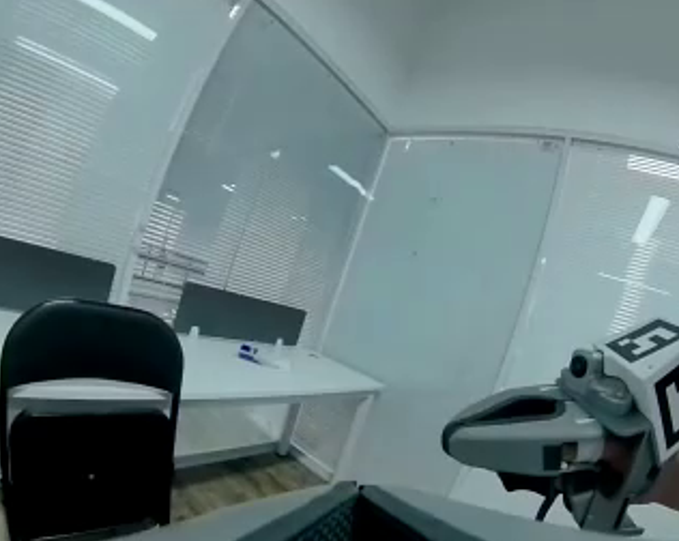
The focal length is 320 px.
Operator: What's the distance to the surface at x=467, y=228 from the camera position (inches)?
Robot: It's roughly 70.0in from the lens.
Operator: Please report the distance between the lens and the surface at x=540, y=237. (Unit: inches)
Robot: The surface at x=540, y=237 sits about 60.0in away.
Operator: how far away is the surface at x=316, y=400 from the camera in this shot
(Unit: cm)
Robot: It's 130.6cm away.
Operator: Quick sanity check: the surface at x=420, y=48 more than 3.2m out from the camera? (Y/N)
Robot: N.
